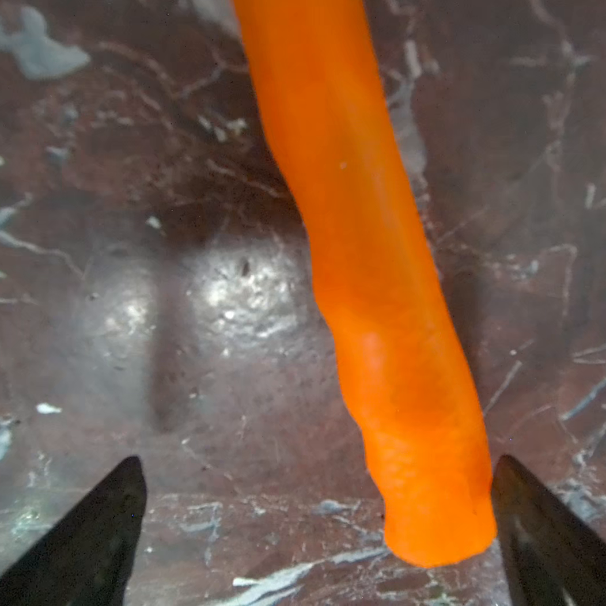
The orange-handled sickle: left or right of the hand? right
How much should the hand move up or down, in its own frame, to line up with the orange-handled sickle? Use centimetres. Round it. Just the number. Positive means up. 3
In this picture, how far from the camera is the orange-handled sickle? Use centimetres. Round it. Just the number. 8
